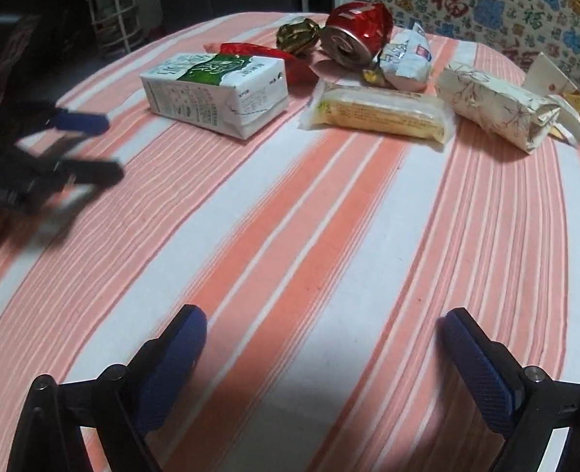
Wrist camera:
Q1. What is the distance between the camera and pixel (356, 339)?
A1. The estimated depth of pixel (356, 339) from the camera is 106 millimetres.

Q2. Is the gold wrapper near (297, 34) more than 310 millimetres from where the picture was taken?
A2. no

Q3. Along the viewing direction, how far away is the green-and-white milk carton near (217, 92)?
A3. The distance between the lens and the green-and-white milk carton near (217, 92) is 158 millimetres.

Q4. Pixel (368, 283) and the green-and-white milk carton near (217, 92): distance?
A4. The straight-line distance between pixel (368, 283) and the green-and-white milk carton near (217, 92) is 134 millimetres.

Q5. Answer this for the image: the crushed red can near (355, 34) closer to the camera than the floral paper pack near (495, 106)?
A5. no

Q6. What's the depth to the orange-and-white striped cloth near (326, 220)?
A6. The orange-and-white striped cloth near (326, 220) is at a depth of 140 millimetres.

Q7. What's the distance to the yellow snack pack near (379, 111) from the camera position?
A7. From where the picture was taken, the yellow snack pack near (379, 111) is about 164 millimetres away.

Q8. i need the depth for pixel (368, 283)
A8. Pixel (368, 283) is at a depth of 120 millimetres.

